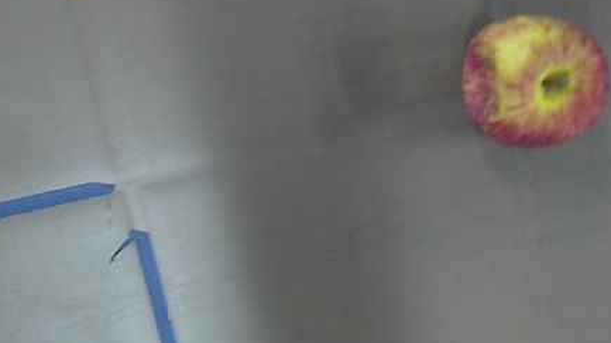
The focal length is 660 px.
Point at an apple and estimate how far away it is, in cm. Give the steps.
Pixel: (535, 76)
Endpoints: (536, 16), (536, 146)
Apparent size = 146 - 16 = 130 px
True size ≈ 6.7 cm
Distance = focal length × true size / apparent size = 660 × 6.7 / 130 = 34.0 cm
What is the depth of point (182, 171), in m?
0.41
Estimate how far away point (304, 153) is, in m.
0.40
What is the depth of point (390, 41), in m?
0.39
